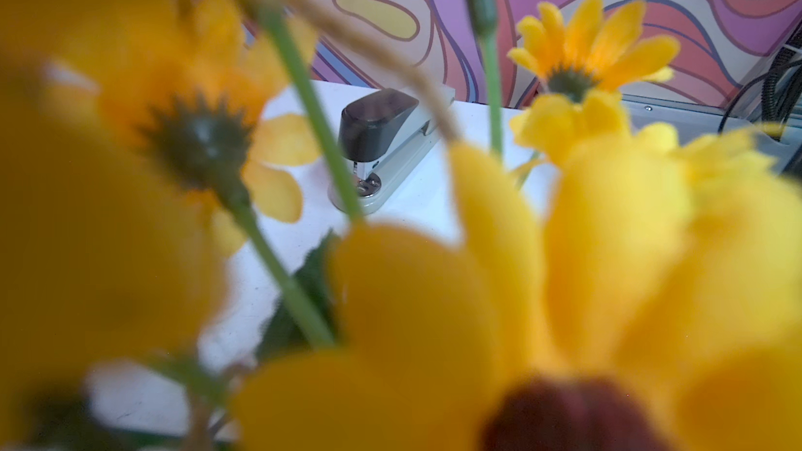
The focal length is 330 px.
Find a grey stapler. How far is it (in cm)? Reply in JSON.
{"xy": [387, 137], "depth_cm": 20.4}
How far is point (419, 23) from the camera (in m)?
0.368
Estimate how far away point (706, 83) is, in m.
0.428
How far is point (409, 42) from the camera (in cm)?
38.0
